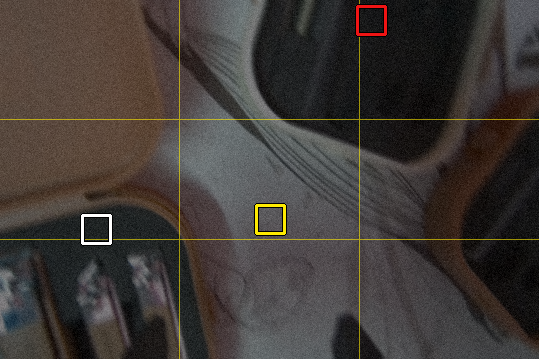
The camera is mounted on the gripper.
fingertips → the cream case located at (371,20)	0.124 m
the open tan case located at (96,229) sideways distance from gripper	Left by 0.058 m
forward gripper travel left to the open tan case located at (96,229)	0.032 m
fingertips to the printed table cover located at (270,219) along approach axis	0.058 m
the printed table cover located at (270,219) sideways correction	Right by 0.008 m
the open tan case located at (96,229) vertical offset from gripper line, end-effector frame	Up by 0.010 m
